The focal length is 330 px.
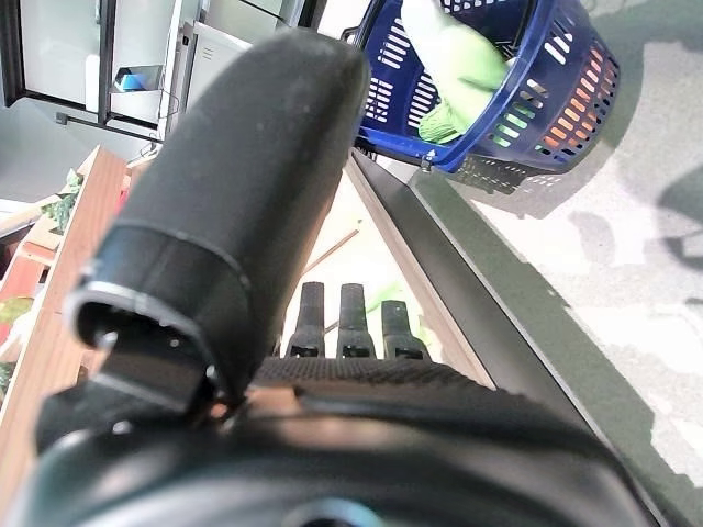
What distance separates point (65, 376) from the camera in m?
0.334

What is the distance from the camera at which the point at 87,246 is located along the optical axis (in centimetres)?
43.0

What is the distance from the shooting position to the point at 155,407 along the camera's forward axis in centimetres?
4.7

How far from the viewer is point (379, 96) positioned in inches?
25.24

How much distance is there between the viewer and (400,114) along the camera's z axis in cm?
65.4

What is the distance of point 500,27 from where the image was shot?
1.819 feet
